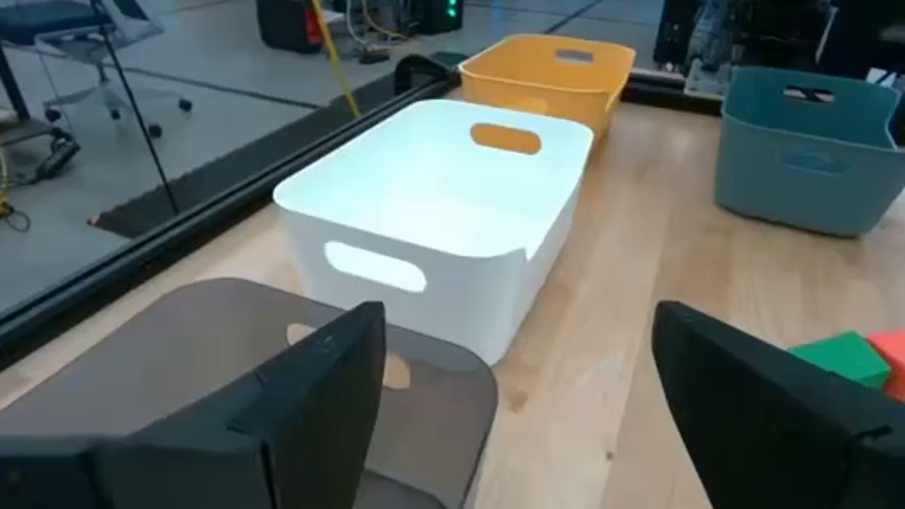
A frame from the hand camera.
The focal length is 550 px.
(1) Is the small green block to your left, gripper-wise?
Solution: No
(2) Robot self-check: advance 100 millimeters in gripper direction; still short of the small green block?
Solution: Yes
